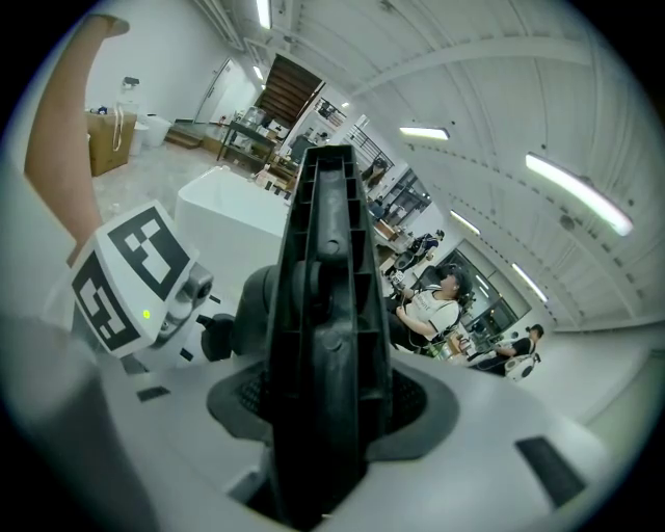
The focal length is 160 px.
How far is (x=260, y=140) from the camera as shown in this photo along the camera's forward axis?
2.53 meters

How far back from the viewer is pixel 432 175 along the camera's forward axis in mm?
3780

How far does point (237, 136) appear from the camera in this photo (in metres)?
2.67

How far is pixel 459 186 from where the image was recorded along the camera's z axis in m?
3.09

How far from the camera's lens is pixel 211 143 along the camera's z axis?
2460mm

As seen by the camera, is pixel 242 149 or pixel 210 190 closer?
pixel 210 190

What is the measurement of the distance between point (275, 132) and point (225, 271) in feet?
14.18

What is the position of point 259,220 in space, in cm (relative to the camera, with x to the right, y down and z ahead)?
(-45.7, -29.0, 88.5)

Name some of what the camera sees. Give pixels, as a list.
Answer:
- black ribbed plastic floor nozzle (323,228)

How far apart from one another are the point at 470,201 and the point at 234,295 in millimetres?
5235

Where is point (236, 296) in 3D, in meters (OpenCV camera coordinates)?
(-0.728, 0.214, 1.052)

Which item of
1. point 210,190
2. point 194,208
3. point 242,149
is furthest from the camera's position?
point 242,149

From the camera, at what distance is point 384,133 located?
3529 mm

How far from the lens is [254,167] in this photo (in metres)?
3.01

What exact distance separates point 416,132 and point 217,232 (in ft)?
10.95

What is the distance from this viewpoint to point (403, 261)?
9.494ft

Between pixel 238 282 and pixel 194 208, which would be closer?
pixel 194 208

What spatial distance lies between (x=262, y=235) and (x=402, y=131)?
3439 mm
